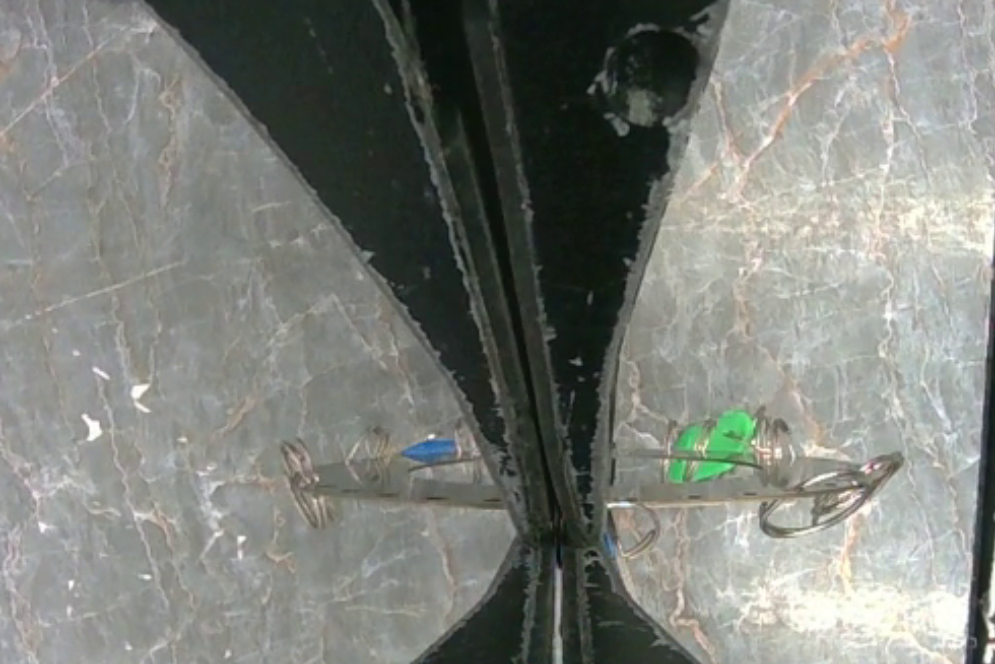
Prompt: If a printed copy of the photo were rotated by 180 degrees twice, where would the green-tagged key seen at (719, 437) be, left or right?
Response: right

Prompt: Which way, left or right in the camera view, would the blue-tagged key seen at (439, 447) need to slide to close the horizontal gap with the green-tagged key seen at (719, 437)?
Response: right

